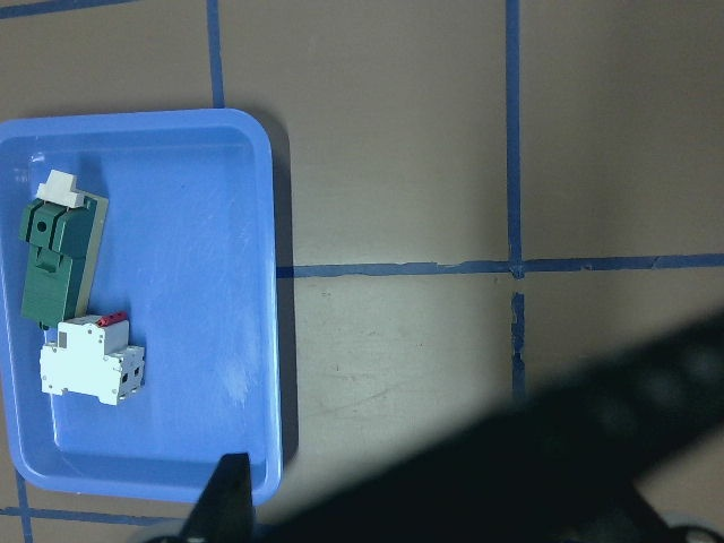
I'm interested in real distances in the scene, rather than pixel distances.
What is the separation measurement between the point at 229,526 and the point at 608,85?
0.397m

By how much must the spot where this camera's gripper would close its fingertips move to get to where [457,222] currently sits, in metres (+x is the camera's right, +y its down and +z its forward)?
(0.062, -0.099, 0.261)

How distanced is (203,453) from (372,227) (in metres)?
0.260

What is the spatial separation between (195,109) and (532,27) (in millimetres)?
266

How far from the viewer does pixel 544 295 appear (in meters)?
0.418

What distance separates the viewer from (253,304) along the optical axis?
1.491 ft

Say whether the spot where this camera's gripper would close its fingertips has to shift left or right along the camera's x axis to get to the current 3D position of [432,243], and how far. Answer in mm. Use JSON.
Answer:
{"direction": "right", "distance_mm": 43}

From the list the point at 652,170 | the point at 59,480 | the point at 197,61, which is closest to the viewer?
the point at 652,170

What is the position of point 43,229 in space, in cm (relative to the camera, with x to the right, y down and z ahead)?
(-26.6, -3.7, 43.4)

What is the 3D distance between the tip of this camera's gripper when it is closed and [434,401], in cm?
29.2

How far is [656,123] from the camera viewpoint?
390 millimetres

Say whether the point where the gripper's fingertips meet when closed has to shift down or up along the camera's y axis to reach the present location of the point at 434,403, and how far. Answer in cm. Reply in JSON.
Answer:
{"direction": "down", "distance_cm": 5.2}

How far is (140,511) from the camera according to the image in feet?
1.654

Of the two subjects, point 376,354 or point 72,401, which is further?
point 72,401

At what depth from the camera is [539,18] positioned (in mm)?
393

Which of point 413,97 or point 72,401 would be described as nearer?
point 413,97

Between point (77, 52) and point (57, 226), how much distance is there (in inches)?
6.14

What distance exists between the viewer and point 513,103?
403 mm

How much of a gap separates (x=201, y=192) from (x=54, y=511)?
1.172 ft

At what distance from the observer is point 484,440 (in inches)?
17.36

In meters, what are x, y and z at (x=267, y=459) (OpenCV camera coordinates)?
(-0.082, 0.158, 0.444)

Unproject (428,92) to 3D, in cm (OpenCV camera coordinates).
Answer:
(5.0, -14.2, 41.2)

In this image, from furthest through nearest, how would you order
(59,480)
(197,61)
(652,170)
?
(59,480), (197,61), (652,170)

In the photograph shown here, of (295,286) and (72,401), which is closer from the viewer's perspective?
(295,286)

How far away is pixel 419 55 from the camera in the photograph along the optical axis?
0.410 meters

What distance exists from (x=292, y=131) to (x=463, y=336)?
0.220 meters

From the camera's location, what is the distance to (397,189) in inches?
16.76
